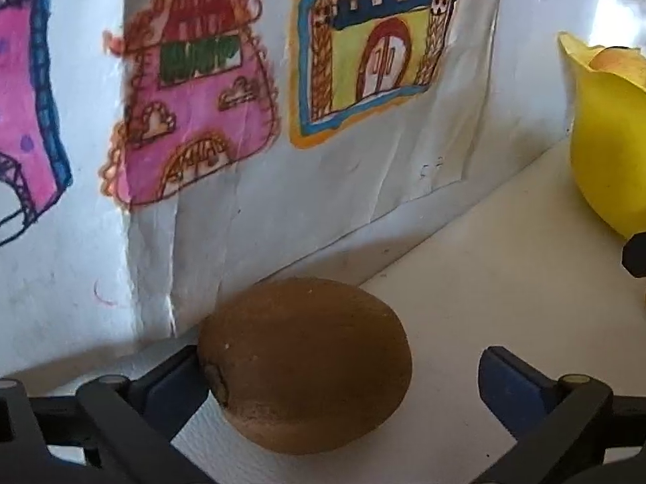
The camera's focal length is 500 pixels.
distance camera to the kiwi at pixel (307,365): 0.127m.
the kiwi at pixel (307,365) - width: 0.056m.
